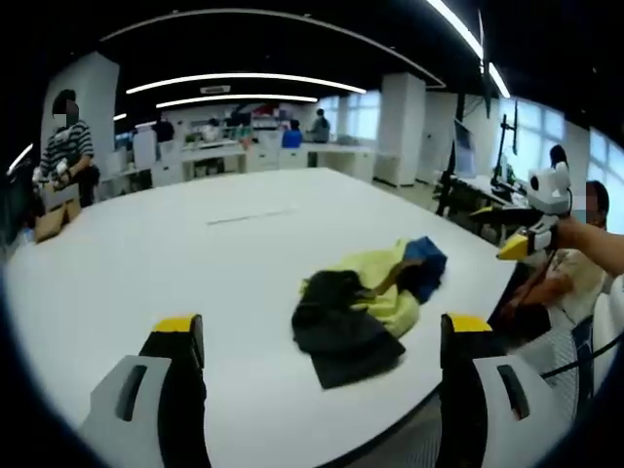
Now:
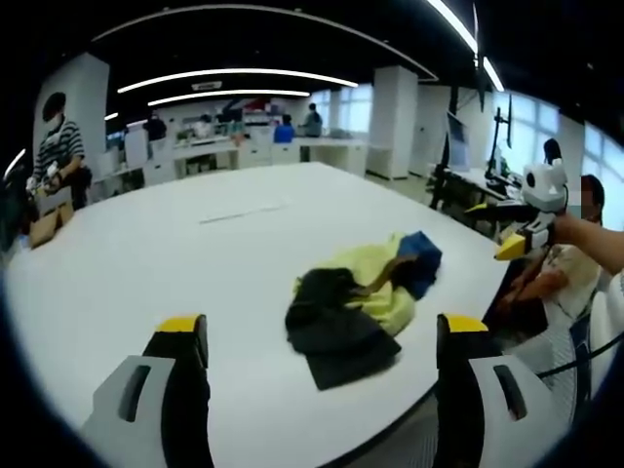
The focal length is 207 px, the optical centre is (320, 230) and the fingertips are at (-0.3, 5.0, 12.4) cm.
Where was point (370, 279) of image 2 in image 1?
[376, 282]
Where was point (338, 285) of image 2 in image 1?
[344, 287]
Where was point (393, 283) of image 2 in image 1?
[398, 286]
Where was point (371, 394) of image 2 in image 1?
[375, 395]
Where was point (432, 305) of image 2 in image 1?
[436, 309]
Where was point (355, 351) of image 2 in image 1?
[360, 352]
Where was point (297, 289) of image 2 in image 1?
[304, 290]
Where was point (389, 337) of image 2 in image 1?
[394, 339]
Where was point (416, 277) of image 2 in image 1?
[421, 281]
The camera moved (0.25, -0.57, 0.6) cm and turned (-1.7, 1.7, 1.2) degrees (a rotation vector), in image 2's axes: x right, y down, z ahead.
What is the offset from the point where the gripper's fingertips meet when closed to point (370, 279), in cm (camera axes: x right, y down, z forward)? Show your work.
Match in image 1: (376, 282)
Lens distortion: small
Without the rotation = (376, 282) rotated by (1.7, -1.7, -1.2) degrees = (370, 274)
Disparity in y = 274 - 279 = -5 px, too small to triangulate
Estimated depth ≈ 34.4 cm
Right of the camera ≈ 8.7 cm
Down from the camera ≈ 8.5 cm
Offset = (right, down, depth) - fingertips = (8.7, 8.5, 34.4) - (-0.3, 5.0, 12.4) = (9.0, 3.5, 22.0) cm
Between the fingers? no
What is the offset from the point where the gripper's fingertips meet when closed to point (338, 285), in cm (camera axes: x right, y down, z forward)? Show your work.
Match in image 1: (344, 287)
Lens distortion: small
Without the rotation = (344, 287) rotated by (1.7, -1.7, -1.2) degrees = (339, 280)
Disparity in y = 280 - 285 = -5 px, too small to triangulate
Estimated depth ≈ 28.9 cm
Right of the camera ≈ 2.6 cm
Down from the camera ≈ 7.9 cm
Offset = (right, down, depth) - fingertips = (2.6, 7.9, 28.9) - (-0.3, 5.0, 12.4) = (2.9, 2.9, 16.5) cm
Between the fingers? no
